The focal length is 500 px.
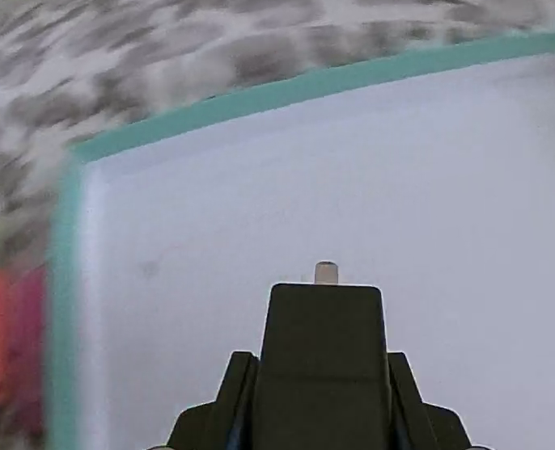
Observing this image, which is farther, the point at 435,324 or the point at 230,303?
the point at 230,303

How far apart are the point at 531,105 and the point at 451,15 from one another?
0.293 ft

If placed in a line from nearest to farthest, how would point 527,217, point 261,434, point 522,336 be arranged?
1. point 261,434
2. point 522,336
3. point 527,217

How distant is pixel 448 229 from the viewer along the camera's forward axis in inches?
7.84

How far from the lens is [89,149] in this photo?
9.08 inches

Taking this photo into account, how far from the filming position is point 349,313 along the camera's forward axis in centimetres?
11.0

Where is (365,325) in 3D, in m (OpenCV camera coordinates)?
(0.019, 0.022, 0.107)

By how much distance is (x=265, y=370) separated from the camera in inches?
4.02

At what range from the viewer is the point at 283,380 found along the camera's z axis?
0.100 metres

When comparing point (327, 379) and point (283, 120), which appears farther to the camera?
point (283, 120)

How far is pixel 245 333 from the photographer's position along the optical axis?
0.192 meters

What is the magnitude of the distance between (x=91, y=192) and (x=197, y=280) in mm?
78

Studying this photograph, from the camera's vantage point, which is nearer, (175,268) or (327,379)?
(327,379)

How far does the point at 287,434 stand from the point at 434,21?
0.861 feet

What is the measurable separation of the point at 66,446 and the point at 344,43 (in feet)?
0.801

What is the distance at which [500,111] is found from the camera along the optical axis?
22.7 cm

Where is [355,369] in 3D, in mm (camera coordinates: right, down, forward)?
(16, 30, 100)

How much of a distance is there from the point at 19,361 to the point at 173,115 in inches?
5.29

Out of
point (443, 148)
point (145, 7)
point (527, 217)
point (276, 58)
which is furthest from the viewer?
point (145, 7)

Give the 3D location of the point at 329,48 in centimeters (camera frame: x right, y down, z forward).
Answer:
(2.9, -10.1, 27.0)

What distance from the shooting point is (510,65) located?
0.747 feet

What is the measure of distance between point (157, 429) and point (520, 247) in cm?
16.3

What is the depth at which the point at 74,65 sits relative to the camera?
1.073 feet
